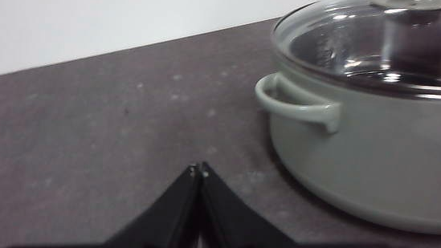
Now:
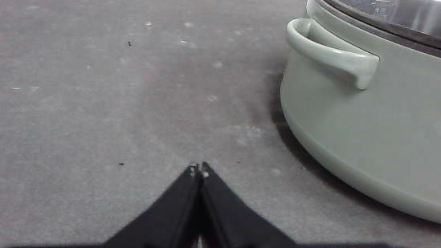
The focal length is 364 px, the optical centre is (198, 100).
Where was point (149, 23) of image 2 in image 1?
[140, 85]
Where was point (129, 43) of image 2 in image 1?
[126, 111]
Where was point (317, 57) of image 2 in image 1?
[287, 114]
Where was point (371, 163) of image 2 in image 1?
[362, 194]
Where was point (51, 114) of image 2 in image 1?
[69, 204]
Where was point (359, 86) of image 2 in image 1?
[330, 130]
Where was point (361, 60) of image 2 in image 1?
[324, 110]
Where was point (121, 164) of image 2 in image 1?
hidden
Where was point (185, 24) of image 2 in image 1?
[174, 77]
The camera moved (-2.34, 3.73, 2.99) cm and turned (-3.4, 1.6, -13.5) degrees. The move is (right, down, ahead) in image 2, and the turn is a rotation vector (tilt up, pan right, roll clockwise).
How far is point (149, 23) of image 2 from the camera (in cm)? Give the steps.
Match in image 1: (140, 85)
Lens distortion: small
With the camera's turn undone = (140, 85) rotated by (3.4, -1.6, 13.5) degrees = (137, 49)
Parallax in y = 49 - 23 = 26 px
Pixels from centre = 49 - 100 = -51 px
Depth = (focal length * move down - pixels from centre * move ahead) / parallax = (364 * 3.73 - (-51) * 2.99) / 26 = (1357.72 - (-152.49)) / 26 = 1510.21 / 26 = 58.1 cm
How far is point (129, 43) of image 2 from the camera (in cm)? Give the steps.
Match in image 1: (126, 111)
Lens distortion: small
With the camera's turn undone = (126, 111) rotated by (3.4, -1.6, 13.5) degrees = (117, 71)
Parallax in y = 71 - 43 = 28 px
Pixels from centre = 71 - 100 = -29 px
Depth = (focal length * move down - pixels from centre * move ahead) / parallax = (364 * 3.73 - (-29) * 2.99) / 28 = (1357.72 - (-86.71)) / 28 = 1444.43 / 28 = 51.6 cm
